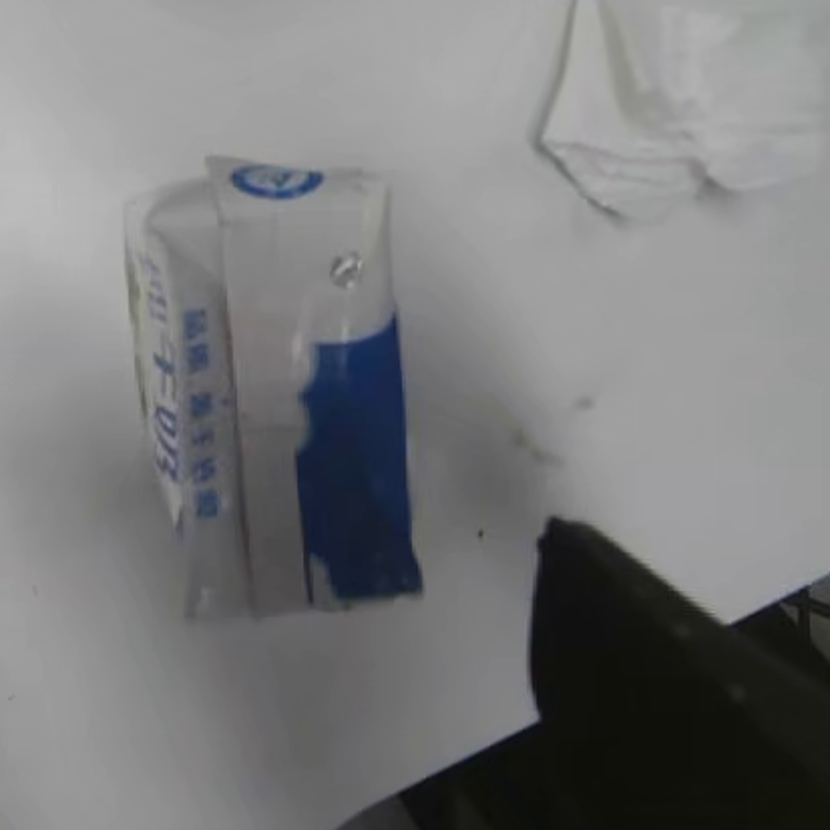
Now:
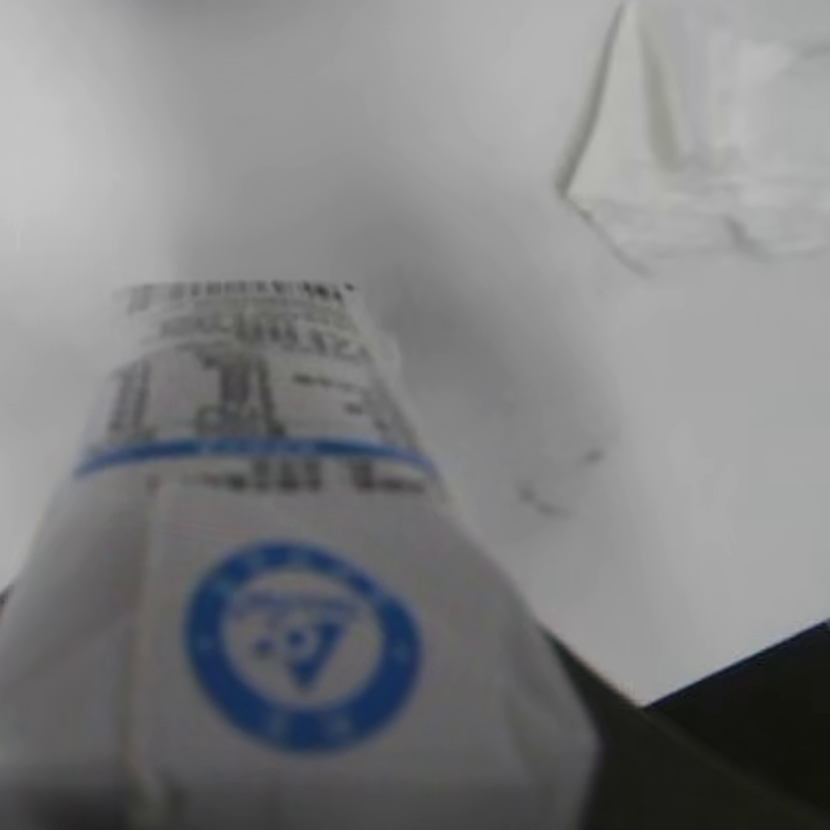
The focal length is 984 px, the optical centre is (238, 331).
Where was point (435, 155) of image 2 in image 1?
[419, 112]
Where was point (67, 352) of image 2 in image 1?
[77, 292]
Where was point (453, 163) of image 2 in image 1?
[436, 120]
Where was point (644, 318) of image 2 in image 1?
[619, 272]
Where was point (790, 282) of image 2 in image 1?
[755, 240]
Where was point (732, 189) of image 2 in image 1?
[692, 136]
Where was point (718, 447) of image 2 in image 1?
[697, 401]
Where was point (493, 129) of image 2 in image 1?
[472, 89]
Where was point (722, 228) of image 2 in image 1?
[685, 174]
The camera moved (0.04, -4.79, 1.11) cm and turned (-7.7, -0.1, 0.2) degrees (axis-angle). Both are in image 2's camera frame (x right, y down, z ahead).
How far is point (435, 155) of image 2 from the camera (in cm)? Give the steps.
Match in image 1: (419, 112)
Lens distortion: small
Without the rotation = (419, 112) rotated by (7.7, 0.1, -0.2) degrees = (427, -33)
Parallax in y = -33 - 155 = -188 px
Pixels from centre = -33 - 331 = -364 px
Depth = (focal length × move down - pixels from centre × move ahead) / parallax = (984 × (-4.79) - (-364) × 1.11) / (-188) = (-4713.36 - (-404.04)) / (-188) = -4309.32 / (-188) = 22.9 cm
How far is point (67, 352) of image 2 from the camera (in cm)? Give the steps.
Match in image 1: (77, 292)
Lens distortion: small
Without the rotation = (77, 292) rotated by (7.7, 0.1, -0.2) degrees = (76, 159)
Parallax in y = 159 - 352 = -193 px
Pixels from centre = 159 - 331 = -172 px
Depth = (focal length × move down - pixels from centre × move ahead) / parallax = (984 × (-4.79) - (-172) × 1.11) / (-193) = (-4713.36 - (-190.92)) / (-193) = -4522.44 / (-193) = 23.4 cm
